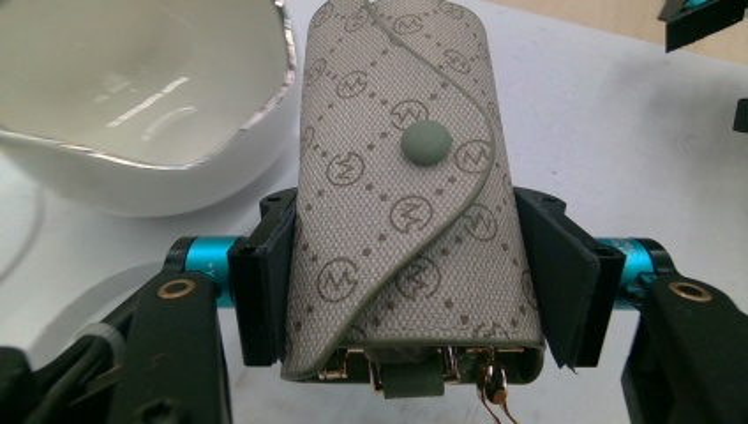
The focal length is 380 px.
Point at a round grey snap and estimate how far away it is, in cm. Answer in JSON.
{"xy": [427, 138], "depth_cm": 7.3}
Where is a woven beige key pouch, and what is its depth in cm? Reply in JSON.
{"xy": [411, 274], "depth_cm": 7.0}
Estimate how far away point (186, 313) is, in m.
0.061
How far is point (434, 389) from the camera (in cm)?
7.7
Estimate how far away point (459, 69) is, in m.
0.093
